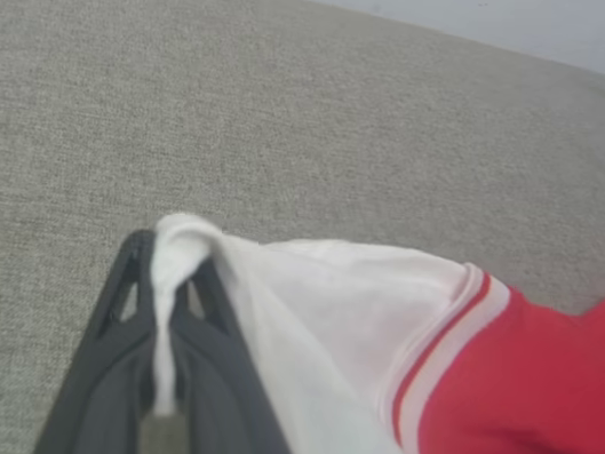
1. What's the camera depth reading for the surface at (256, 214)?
0.217 m
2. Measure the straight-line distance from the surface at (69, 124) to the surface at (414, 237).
0.149 m
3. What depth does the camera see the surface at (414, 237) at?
0.244 m
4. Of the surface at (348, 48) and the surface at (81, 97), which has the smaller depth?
the surface at (81, 97)
